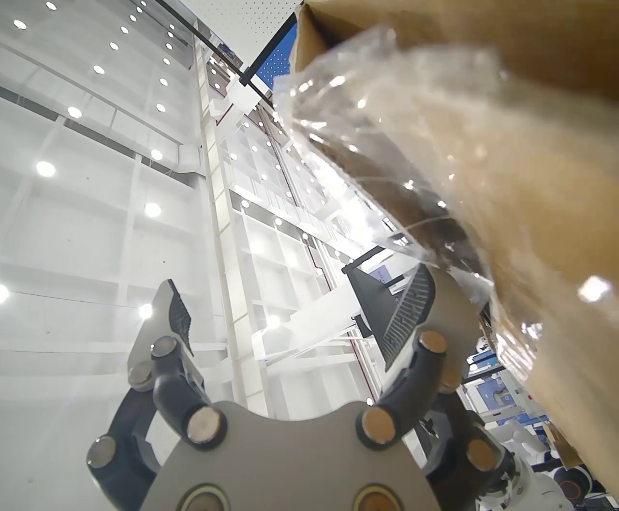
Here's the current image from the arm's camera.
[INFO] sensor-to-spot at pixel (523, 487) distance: 0.27 m
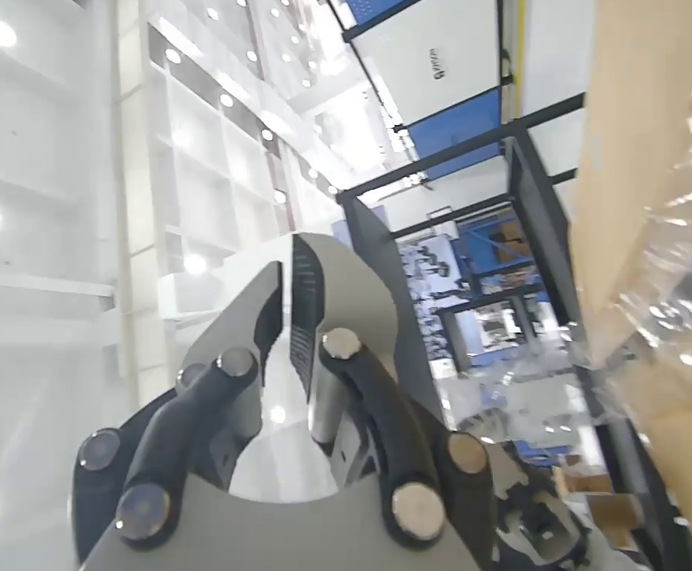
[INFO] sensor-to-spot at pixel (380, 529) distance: 0.07 m
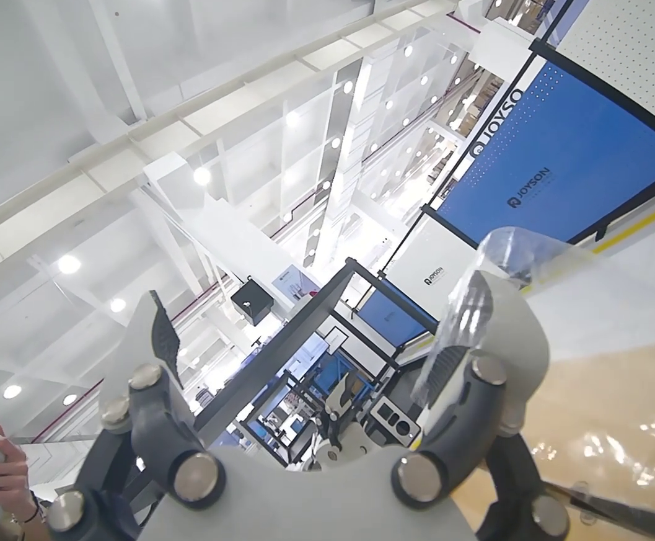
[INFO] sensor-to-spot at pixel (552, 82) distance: 1.65 m
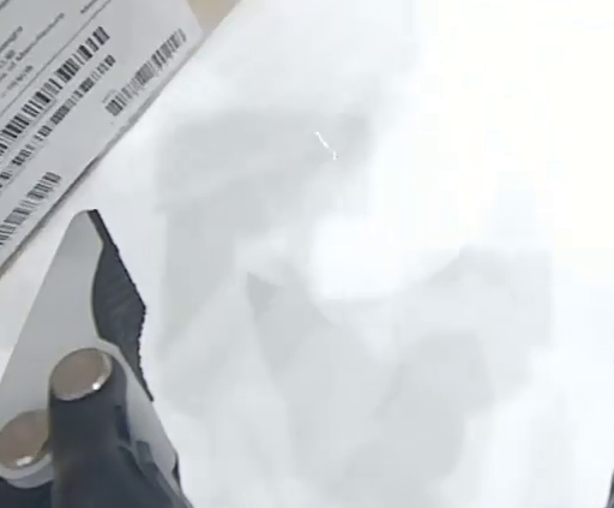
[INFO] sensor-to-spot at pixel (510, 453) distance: 0.20 m
